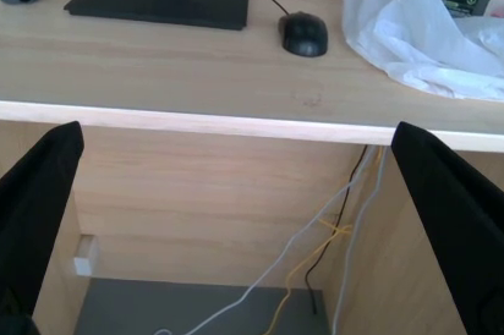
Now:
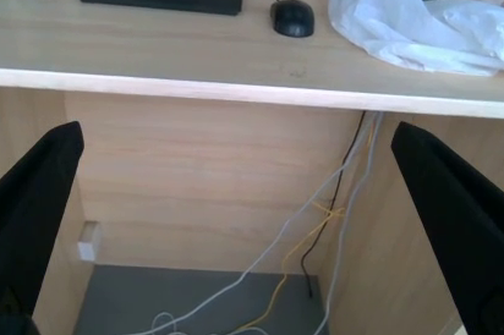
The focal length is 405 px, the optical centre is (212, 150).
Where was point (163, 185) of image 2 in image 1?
[162, 199]
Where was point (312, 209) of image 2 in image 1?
[318, 225]
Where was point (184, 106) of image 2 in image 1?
hidden
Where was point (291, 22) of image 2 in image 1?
[302, 40]
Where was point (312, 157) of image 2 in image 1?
[318, 171]
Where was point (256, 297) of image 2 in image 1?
[258, 314]
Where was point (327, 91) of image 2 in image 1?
[347, 125]
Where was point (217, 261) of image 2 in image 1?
[218, 275]
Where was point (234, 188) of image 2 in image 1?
[236, 203]
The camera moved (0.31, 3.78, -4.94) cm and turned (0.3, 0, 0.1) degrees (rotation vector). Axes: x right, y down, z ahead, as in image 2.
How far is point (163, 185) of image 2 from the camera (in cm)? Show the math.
Match in image 1: (162, 199)
Lens distortion: small
With the camera's turn undone = (162, 199) rotated by (-0.3, 0, -0.1) degrees = (162, 201)
Parallax in y = 201 − 185 = 16 px
Pixels from centre = 201 − 150 = 51 px
Depth = (focal length × move down − pixels from centre × move ahead) / parallax = (405 × 3.78 − 51 × (-4.94)) / 16 = (1530.9 − (-251.94)) / 16 = 1782.84 / 16 = 111.4 cm
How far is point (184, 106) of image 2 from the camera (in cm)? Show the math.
Match in image 1: hidden, so can't triangulate
Depth by eye ≈ 94.9 cm
